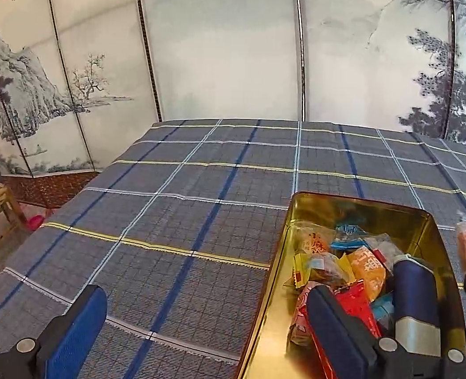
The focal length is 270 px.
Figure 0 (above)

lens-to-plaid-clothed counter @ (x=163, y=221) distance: 0.35 m
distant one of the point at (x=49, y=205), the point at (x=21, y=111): the point at (x=49, y=205)
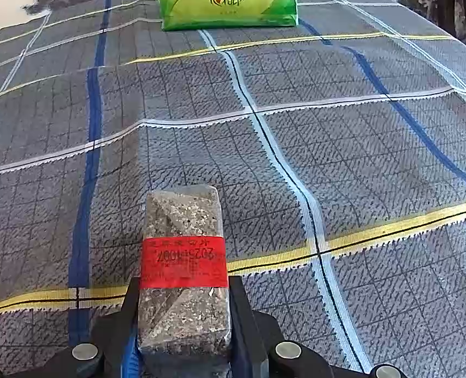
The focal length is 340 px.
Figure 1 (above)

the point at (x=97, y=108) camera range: 0.22 m
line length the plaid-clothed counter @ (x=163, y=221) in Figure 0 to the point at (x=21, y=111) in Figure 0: 1.32 m
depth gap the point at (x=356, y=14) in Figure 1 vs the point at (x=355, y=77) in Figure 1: 0.11 m
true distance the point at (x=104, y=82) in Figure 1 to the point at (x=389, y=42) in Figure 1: 0.27 m
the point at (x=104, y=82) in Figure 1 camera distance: 0.24 m
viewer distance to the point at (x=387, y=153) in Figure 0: 0.50 m
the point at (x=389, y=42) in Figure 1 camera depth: 0.29 m
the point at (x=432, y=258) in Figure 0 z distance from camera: 0.23 m
